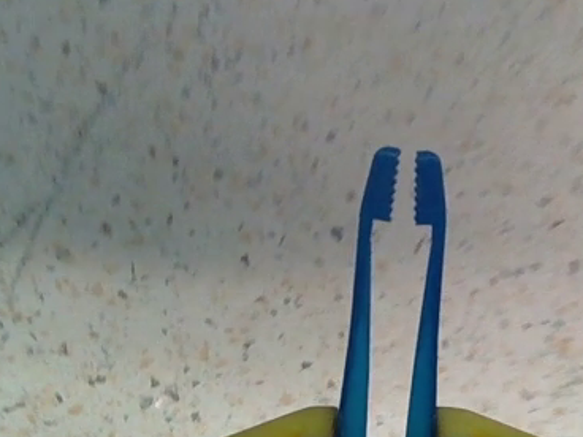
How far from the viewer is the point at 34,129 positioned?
0.189 m

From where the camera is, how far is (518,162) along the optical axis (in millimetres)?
179

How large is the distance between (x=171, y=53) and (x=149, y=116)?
20mm

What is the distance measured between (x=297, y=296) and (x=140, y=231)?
0.162ft

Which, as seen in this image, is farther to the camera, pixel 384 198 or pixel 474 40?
pixel 474 40

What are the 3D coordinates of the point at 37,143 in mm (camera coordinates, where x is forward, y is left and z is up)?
(188, 73, 22)

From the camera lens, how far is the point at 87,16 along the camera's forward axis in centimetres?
18.8

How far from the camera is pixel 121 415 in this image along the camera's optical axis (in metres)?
0.186

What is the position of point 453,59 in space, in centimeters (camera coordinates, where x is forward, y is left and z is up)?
(18.1, -4.9, 4.8)

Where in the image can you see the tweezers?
(360, 312)

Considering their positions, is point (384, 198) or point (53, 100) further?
point (53, 100)

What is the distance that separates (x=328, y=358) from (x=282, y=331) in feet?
0.052

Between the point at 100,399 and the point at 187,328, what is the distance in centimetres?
3.2

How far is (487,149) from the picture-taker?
180 millimetres

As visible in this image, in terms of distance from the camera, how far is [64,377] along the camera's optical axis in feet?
0.615

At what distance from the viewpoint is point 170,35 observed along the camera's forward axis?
0.186 metres

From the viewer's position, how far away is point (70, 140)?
18.8 cm
